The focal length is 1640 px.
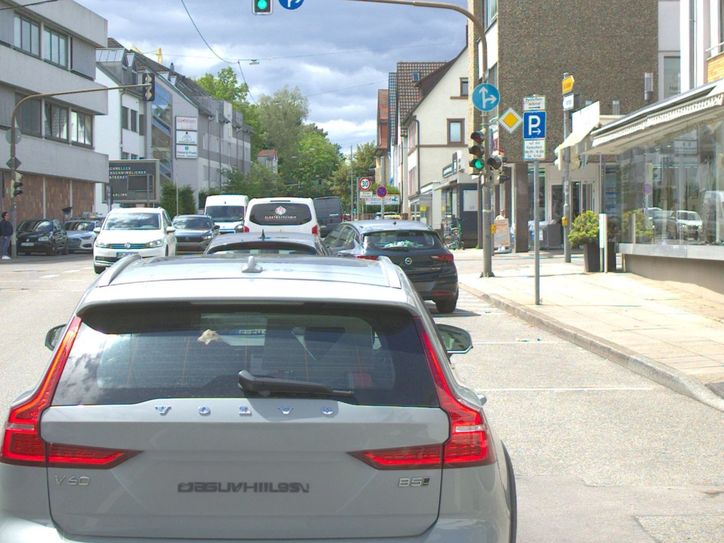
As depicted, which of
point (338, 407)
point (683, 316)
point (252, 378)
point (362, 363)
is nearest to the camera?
point (338, 407)

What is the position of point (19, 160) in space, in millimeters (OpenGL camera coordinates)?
(-14392, 4614, -68645)

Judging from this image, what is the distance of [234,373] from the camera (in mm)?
7093

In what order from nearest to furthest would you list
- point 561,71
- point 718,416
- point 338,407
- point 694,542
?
point 338,407 < point 694,542 < point 718,416 < point 561,71

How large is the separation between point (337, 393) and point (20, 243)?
52269 millimetres

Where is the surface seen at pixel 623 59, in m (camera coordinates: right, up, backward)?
(8.28, 6.66, -52.08)

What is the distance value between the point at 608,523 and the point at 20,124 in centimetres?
6424

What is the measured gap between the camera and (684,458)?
448 inches

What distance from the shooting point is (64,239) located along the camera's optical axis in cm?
6345

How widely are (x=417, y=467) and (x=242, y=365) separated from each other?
2.20 m

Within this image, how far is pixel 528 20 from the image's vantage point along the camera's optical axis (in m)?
52.0

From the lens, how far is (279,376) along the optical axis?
6720 millimetres

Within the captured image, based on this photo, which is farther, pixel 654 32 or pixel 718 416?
pixel 654 32

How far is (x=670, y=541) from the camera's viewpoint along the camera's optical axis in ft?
27.9

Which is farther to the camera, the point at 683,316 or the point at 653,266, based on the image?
the point at 653,266

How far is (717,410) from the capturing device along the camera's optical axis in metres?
14.0

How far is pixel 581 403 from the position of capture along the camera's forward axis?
47.7ft

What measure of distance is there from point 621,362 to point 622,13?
35.6 m

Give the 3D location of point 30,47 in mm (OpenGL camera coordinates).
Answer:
(-14654, 9854, -72178)

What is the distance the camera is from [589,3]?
5201 centimetres

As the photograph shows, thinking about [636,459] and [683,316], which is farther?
[683,316]

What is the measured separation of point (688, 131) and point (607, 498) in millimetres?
19824

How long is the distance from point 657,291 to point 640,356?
10.8 m
